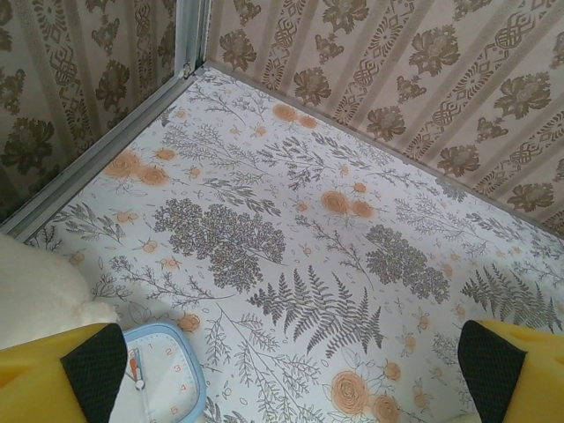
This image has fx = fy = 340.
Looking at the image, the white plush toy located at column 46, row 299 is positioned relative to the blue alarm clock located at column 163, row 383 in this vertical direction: up.
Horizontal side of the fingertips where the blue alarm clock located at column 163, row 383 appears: left
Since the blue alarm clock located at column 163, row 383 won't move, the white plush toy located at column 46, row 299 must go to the right in the image to meet it.
